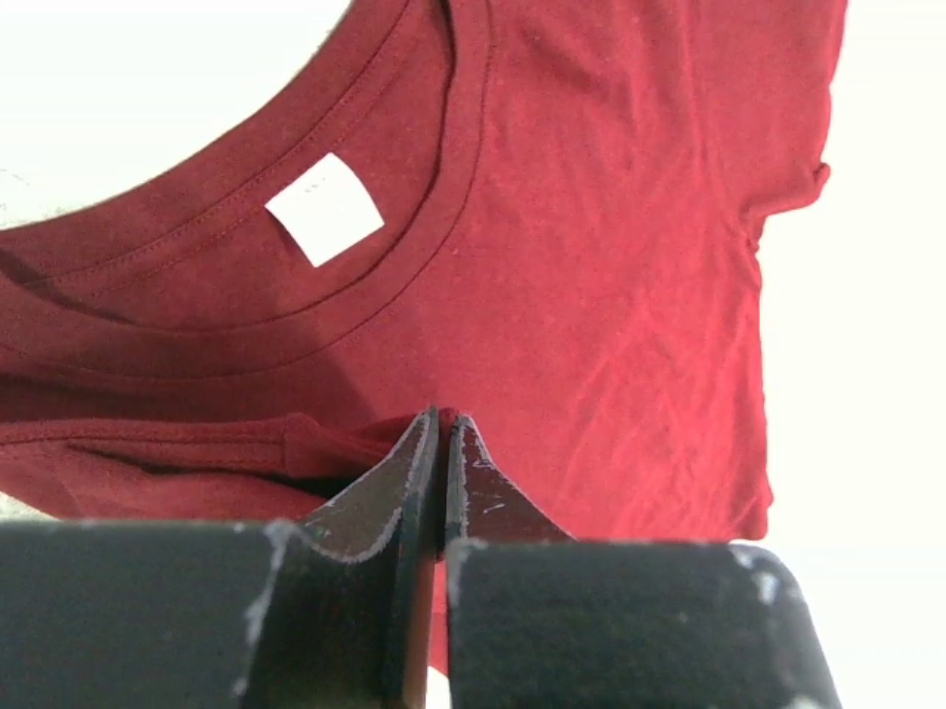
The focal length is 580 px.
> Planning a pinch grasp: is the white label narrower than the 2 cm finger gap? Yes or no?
No
